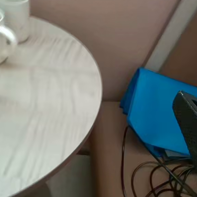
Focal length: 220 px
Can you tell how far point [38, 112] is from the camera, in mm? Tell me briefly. Relative to the camera, point [38, 112] sits at a depth of 377 mm.
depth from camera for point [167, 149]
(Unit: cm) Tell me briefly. From the viewpoint of this photo, point [167, 149] is 67.9 cm away.
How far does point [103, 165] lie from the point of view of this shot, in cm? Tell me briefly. The z-distance from the camera to point [103, 165] is 70.2 cm.
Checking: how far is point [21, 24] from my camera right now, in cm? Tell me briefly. From where the picture was taken, point [21, 24] is about 50.4 cm away.
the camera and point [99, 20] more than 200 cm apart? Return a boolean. False
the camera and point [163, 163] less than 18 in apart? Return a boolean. False
